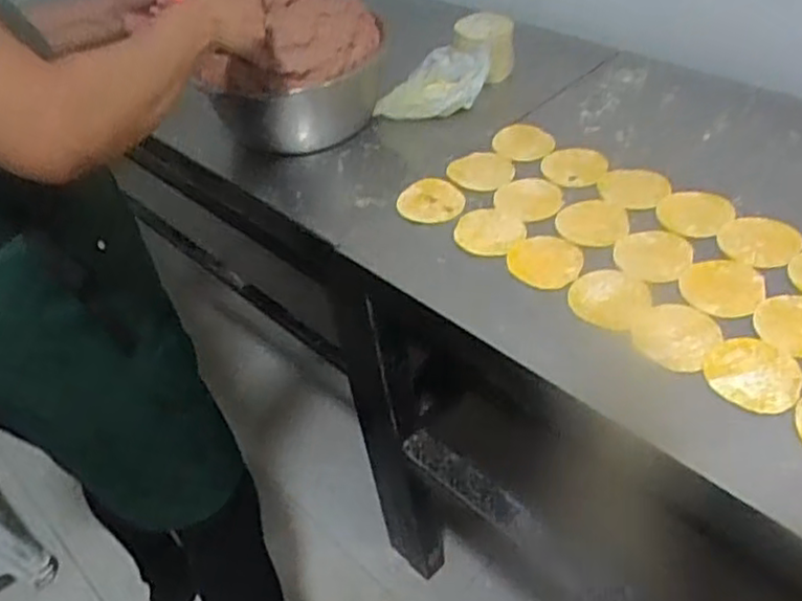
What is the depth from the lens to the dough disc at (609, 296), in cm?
74.1
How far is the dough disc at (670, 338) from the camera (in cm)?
69.8
